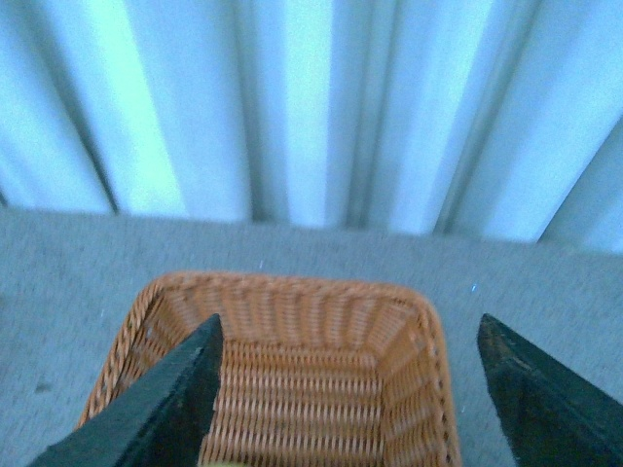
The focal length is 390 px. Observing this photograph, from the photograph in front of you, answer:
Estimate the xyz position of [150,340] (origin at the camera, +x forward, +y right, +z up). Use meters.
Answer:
(0.304, -0.127, -0.080)

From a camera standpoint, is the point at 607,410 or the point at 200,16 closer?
the point at 607,410

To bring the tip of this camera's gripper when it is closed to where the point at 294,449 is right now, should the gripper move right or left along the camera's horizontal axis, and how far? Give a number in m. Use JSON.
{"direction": "left", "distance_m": 0.021}

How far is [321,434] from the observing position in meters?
0.290

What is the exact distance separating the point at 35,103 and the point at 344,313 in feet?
1.121

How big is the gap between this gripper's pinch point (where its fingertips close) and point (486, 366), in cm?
3.6

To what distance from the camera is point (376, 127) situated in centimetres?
40.0

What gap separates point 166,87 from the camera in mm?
330

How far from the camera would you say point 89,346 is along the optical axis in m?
0.351

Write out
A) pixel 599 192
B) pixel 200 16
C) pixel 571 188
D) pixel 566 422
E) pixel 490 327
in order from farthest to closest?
pixel 599 192, pixel 571 188, pixel 200 16, pixel 490 327, pixel 566 422

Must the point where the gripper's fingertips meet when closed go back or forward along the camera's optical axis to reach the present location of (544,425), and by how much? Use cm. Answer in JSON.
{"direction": "back", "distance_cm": 3.8}

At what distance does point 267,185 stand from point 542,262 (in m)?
0.325

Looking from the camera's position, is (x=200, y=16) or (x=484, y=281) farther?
(x=484, y=281)

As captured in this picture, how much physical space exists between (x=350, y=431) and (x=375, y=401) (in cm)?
3.1

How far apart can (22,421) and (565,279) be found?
1.728 feet

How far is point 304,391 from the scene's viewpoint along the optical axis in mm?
312

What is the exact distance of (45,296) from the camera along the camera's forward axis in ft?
1.271

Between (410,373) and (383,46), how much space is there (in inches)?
10.79

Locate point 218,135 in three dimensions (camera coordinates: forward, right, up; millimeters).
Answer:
(375, -91, 100)

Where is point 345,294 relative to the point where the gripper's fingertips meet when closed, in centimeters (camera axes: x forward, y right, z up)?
(21.0, 1.8, -2.2)

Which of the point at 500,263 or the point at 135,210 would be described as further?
the point at 135,210

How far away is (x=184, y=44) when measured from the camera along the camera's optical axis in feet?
1.004

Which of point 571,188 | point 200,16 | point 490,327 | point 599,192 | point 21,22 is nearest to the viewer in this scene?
point 490,327

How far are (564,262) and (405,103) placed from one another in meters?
0.258

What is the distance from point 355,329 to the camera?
0.330 metres

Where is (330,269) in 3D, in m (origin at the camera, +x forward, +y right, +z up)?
(0.419, 0.020, -0.033)

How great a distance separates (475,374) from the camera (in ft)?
0.246
